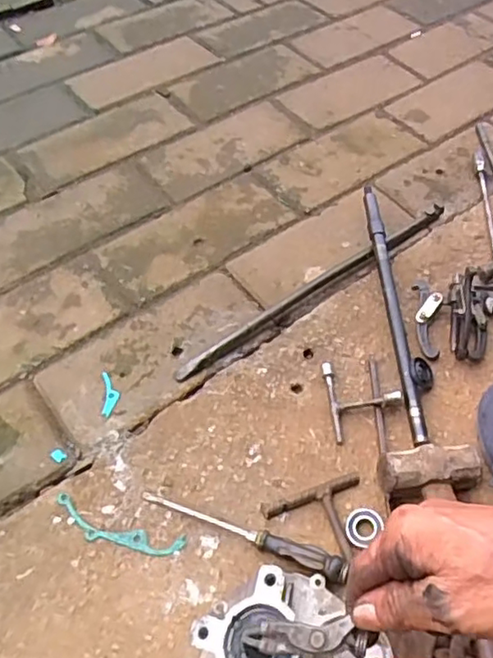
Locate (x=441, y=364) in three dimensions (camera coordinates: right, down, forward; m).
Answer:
(0.268, 0.048, 0.806)

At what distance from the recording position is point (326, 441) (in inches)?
29.64

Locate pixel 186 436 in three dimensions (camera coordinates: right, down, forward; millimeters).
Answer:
(-70, 130, 769)

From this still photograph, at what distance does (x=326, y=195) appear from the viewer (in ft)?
3.445

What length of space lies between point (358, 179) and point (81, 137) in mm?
521

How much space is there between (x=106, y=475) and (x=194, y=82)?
2.933 ft

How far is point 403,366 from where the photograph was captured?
2.600 ft

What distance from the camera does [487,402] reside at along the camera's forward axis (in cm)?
73.0

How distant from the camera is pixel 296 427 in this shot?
77.4 centimetres

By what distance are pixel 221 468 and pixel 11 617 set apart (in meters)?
0.254

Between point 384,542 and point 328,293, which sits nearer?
point 384,542

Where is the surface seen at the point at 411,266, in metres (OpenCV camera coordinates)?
(0.262, -0.100, 0.927)

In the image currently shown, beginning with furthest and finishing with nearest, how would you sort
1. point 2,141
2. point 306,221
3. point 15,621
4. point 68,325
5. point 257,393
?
point 2,141
point 306,221
point 68,325
point 257,393
point 15,621

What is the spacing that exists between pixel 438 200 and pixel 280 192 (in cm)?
28.0

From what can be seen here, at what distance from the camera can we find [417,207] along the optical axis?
101.8 cm

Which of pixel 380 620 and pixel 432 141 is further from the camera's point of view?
pixel 432 141

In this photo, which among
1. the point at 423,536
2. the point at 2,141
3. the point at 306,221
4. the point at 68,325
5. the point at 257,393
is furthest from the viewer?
the point at 2,141

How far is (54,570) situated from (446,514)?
19.99 inches

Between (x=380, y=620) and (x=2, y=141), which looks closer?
(x=380, y=620)

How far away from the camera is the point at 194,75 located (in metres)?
1.327

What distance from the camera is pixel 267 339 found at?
853 mm

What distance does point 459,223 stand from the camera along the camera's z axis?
38.77 inches

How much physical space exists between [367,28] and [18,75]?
887mm
